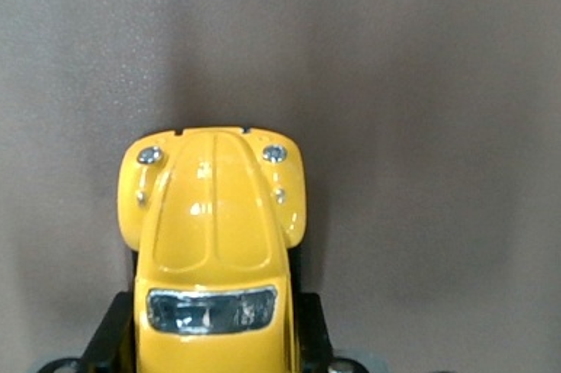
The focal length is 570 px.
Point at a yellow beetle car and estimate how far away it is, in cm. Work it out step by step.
Location: (210, 196)
Edges: (134, 289), (291, 289)
Apparent size = 291 − 134 = 157 px
Actual size ≈ 3.5 cm
Depth = focal length × actual size ÷ apparent size = 570 × 3.5 ÷ 157 = 12.7 cm
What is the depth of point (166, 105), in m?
0.151
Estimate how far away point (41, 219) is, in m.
0.155
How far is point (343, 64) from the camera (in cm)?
15.1
